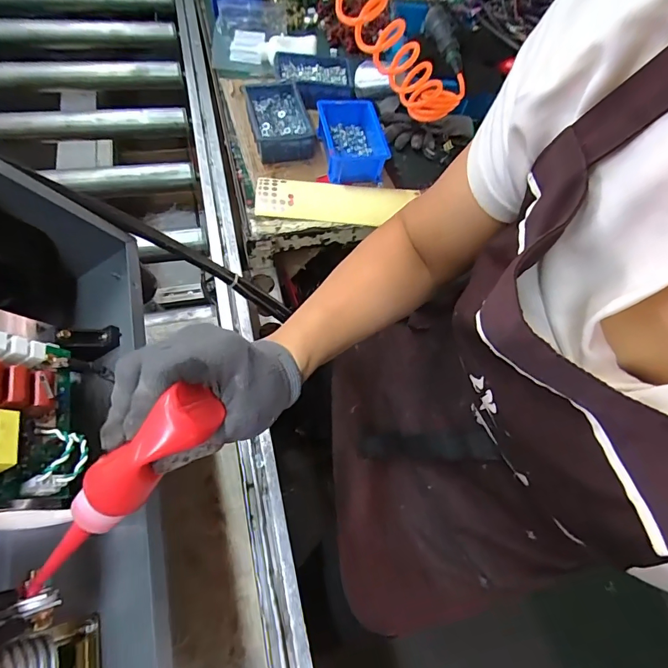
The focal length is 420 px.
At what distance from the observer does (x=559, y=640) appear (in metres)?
1.12

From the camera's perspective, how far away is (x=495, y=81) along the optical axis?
76.3 centimetres

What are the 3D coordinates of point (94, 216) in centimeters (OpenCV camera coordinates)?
(-22.3, -11.0, 38.9)

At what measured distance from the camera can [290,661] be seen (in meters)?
0.41

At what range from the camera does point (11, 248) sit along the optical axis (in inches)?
15.19

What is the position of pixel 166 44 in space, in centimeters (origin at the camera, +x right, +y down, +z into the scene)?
(-38.2, -66.1, 95.1)

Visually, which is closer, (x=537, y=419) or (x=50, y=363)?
(x=537, y=419)

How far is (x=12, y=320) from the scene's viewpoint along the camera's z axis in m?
0.35

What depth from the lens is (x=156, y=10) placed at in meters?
1.07

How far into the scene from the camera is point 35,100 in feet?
2.78

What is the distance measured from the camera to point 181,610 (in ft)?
1.36

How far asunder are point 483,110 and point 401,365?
55.8 cm

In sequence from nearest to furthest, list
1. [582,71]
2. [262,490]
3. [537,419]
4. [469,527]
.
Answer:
[582,71], [537,419], [469,527], [262,490]

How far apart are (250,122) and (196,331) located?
0.60 m

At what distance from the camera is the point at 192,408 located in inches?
9.10

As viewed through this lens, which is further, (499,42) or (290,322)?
(499,42)

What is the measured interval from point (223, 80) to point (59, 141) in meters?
0.32

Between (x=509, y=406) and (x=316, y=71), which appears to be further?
(x=316, y=71)

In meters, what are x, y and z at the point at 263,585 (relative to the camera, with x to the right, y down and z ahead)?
(-0.073, 0.260, 0.430)

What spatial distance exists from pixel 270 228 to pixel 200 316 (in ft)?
0.56

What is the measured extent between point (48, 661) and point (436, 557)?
1.146ft

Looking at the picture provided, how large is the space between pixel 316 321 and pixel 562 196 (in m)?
0.19

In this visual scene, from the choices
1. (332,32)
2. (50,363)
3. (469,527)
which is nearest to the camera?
(50,363)
